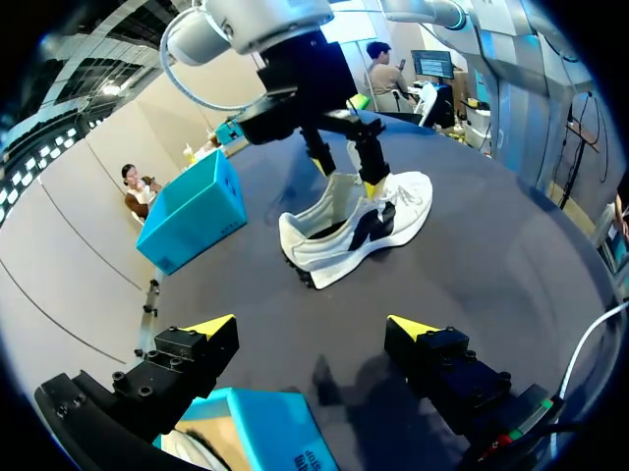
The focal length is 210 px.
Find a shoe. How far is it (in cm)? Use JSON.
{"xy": [326, 240], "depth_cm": 27.4}
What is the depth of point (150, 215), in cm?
52.8
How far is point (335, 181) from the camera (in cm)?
30.2
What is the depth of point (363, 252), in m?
0.314
